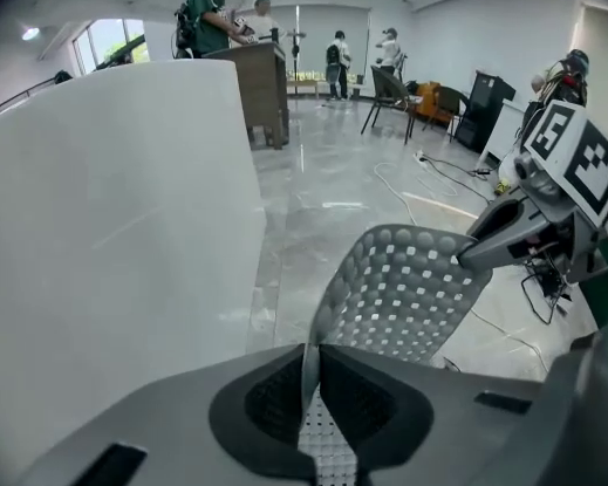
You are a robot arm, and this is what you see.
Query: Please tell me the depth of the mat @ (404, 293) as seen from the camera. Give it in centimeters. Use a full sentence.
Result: Looking through the camera, the mat @ (404, 293) is about 19.3 cm away.
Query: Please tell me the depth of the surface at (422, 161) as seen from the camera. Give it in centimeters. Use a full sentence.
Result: Looking through the camera, the surface at (422, 161) is about 112.4 cm away.
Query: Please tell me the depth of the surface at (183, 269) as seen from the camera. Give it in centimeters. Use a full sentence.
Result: Looking through the camera, the surface at (183, 269) is about 23.1 cm away.
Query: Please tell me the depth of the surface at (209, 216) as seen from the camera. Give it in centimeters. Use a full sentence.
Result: Looking through the camera, the surface at (209, 216) is about 30.9 cm away.
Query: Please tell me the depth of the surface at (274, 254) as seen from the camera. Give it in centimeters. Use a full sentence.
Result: Looking through the camera, the surface at (274, 254) is about 63.6 cm away.
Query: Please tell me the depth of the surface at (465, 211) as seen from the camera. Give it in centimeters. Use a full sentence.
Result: Looking through the camera, the surface at (465, 211) is about 79.1 cm away.
